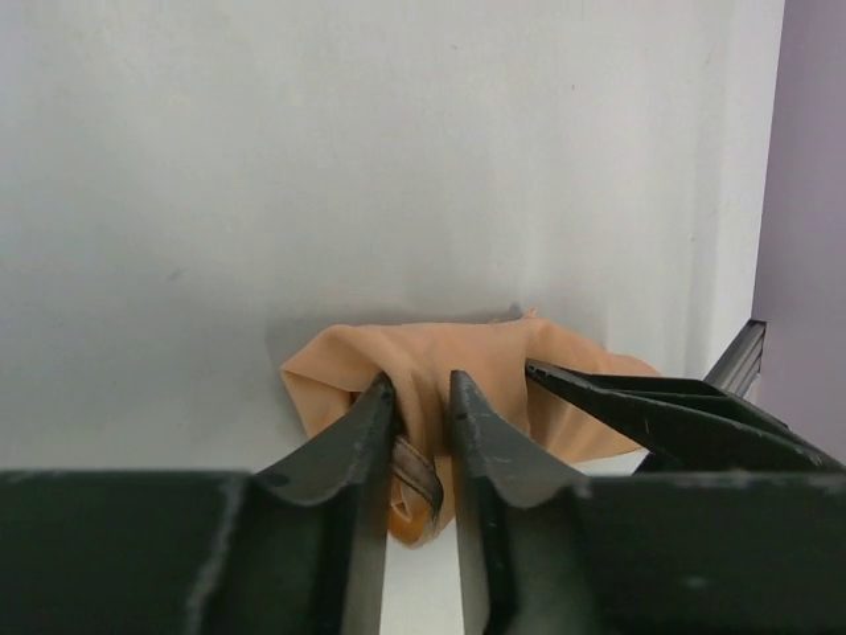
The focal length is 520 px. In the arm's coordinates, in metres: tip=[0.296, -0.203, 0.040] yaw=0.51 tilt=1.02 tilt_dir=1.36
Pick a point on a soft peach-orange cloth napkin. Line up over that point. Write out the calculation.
Soft peach-orange cloth napkin: at (336, 367)
Going straight down, the gripper lands at: (412, 373)
Offset right in the image ≈ -0.014 m
Offset up in the image ≈ 0.001 m
Image right, in the arm's axes = (cos(yaw), sin(yaw)) = (cos(0.51), sin(0.51)) = (0.873, 0.488)
Image up, in the arm's axes = (-sin(yaw), cos(yaw)) = (-0.488, 0.873)
Move = offset right * image right + offset up * image up = -0.014 * (0.873, 0.488) + 0.001 * (-0.488, 0.873) = (-0.013, -0.006) m
New position = tip + move = (0.296, -0.203) + (-0.013, -0.006) = (0.283, -0.209) m
Distance to move = sqrt((-0.013)^2 + (-0.006)^2) = 0.014 m
Lined up before the move (within 0.02 m)? 0.014 < 0.02, so yes
